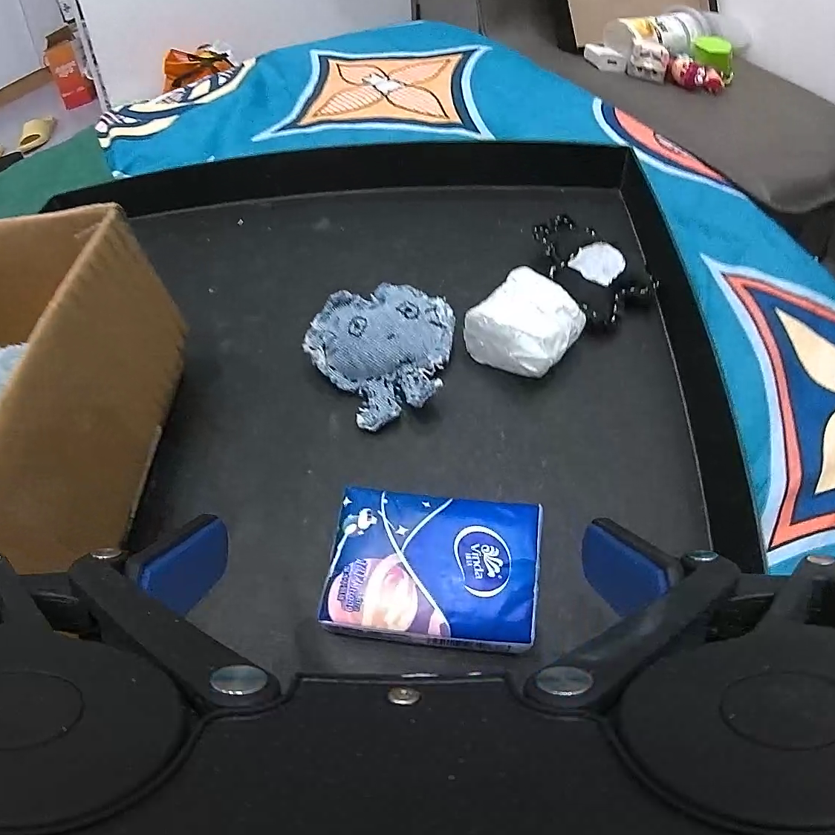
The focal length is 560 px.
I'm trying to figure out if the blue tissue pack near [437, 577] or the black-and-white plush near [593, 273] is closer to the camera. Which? The blue tissue pack.
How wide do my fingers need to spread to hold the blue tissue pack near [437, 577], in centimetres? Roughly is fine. Roughly 7 cm.
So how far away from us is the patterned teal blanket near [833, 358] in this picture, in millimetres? Roughly 230 mm.
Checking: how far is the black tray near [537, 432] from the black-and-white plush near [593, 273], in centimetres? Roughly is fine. Roughly 8 cm.
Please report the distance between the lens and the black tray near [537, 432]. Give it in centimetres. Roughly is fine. Roughly 22 cm.
